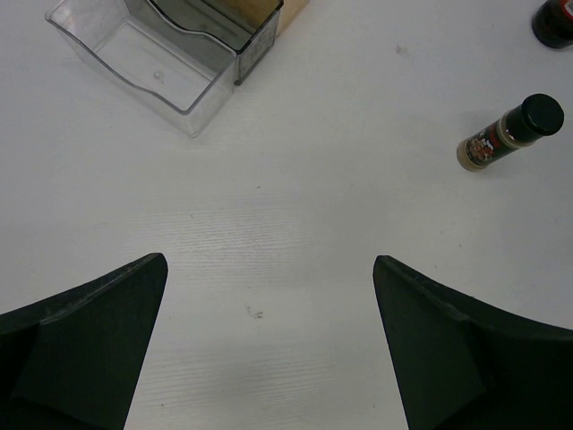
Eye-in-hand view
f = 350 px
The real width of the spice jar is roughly 35 millimetres.
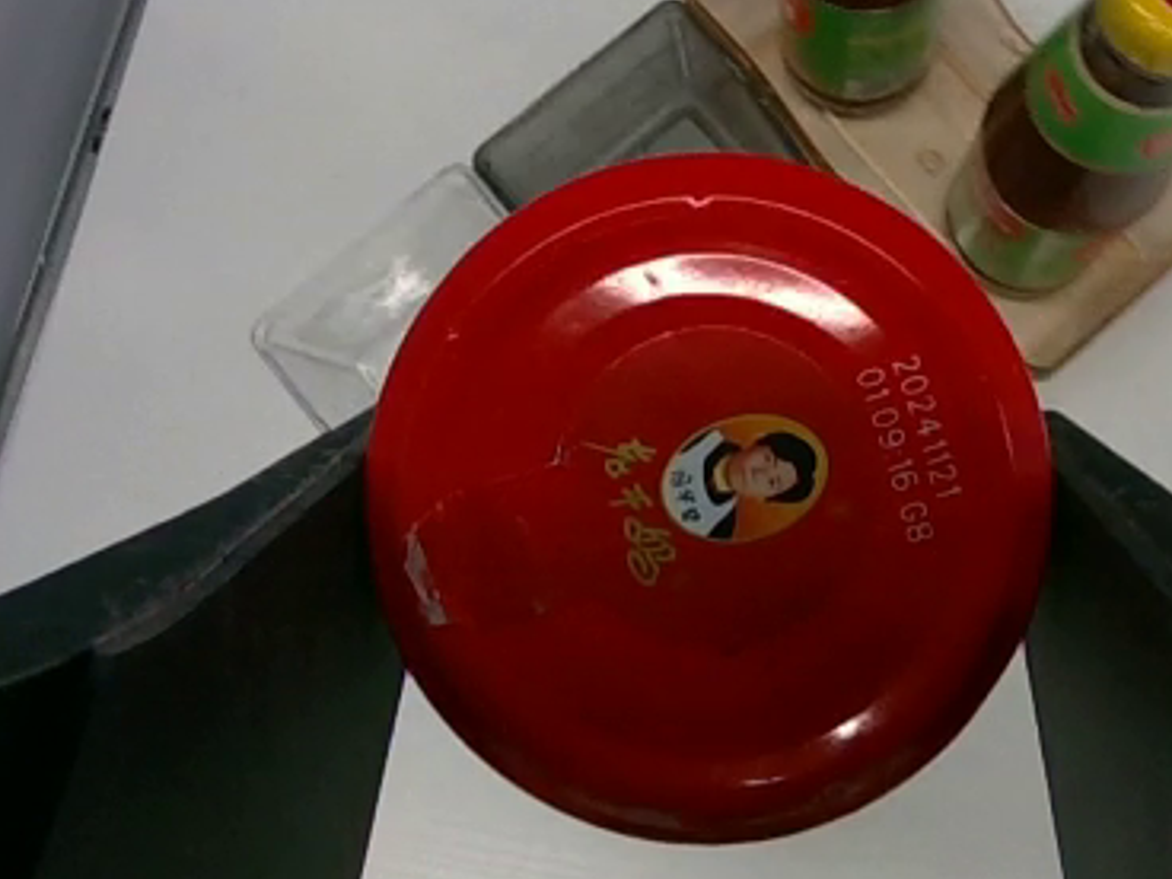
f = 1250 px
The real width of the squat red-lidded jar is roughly 64 millimetres.
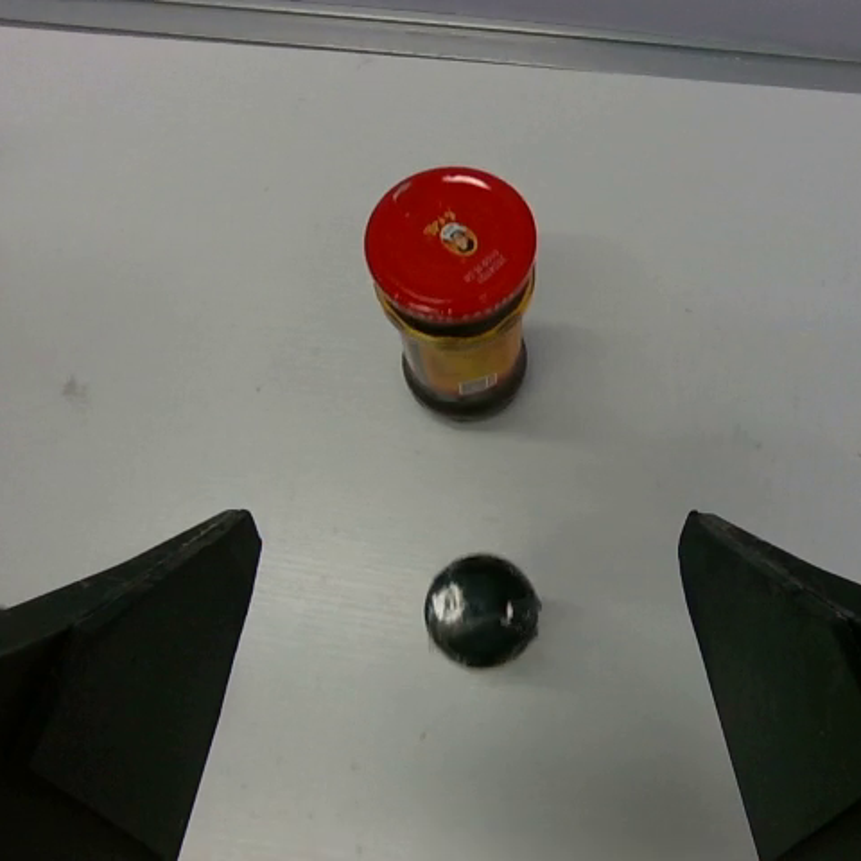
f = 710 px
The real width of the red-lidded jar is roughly 62 millimetres.
